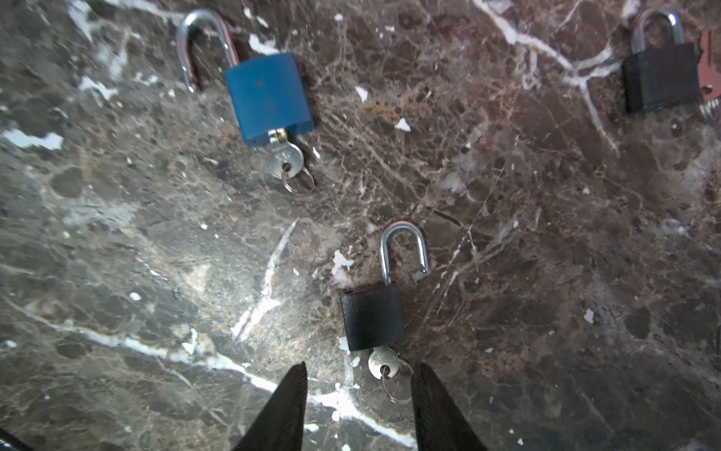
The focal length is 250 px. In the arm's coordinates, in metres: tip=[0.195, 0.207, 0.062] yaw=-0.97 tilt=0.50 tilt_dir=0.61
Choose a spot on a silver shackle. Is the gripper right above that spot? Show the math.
Silver shackle: pixel (639, 46)
Going straight down, the gripper lands at: (355, 339)
Offset right in the image ~ 0.156 m
Offset up in the image ~ 0.146 m
Image right, in the arm's axes = (cos(yaw), sin(yaw)) = (cos(-0.97), sin(-0.97)) = (0.565, -0.825)
Image up, in the arm's axes = (-sin(yaw), cos(yaw)) = (0.825, 0.565)
Move = offset right * image right + offset up * image up = 0.156 * (0.565, -0.825) + 0.146 * (0.825, 0.565) = (0.209, -0.046) m
New position = tip + move = (0.195, 0.207) + (0.209, -0.046) = (0.404, 0.161) m
Distance to move = sqrt(0.209**2 + (-0.046)**2) = 0.214 m
Lined up (within 0.02 m)? 0.214 >= 0.02, so no
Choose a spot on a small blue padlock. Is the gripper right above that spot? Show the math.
Small blue padlock: pixel (266, 90)
Going straight down, the gripper lands at: (355, 339)
Offset right in the image ~ -0.042 m
Offset up in the image ~ 0.119 m
Image right, in the arm's axes = (cos(yaw), sin(yaw)) = (cos(-0.97), sin(-0.97)) = (0.565, -0.825)
Image up, in the arm's axes = (-sin(yaw), cos(yaw)) = (0.825, 0.565)
Move = offset right * image right + offset up * image up = -0.042 * (0.565, -0.825) + 0.119 * (0.825, 0.565) = (0.074, 0.102) m
New position = tip + move = (0.195, 0.207) + (0.074, 0.102) = (0.269, 0.309) m
Distance to move = sqrt(0.074**2 + 0.102**2) = 0.126 m
Lined up (within 0.02 m)? 0.126 >= 0.02, so no
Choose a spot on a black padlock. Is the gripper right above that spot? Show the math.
Black padlock: pixel (657, 88)
Going straight down, the gripper lands at: (355, 339)
Offset right in the image ~ 0.161 m
Offset up in the image ~ 0.123 m
Image right, in the arm's axes = (cos(yaw), sin(yaw)) = (cos(-0.97), sin(-0.97)) = (0.565, -0.825)
Image up, in the arm's axes = (-sin(yaw), cos(yaw)) = (0.825, 0.565)
Move = offset right * image right + offset up * image up = 0.161 * (0.565, -0.825) + 0.123 * (0.825, 0.565) = (0.192, -0.063) m
New position = tip + move = (0.195, 0.207) + (0.192, -0.063) = (0.387, 0.144) m
Distance to move = sqrt(0.192**2 + (-0.063)**2) = 0.202 m
Lined up (within 0.02 m)? 0.202 >= 0.02, so no
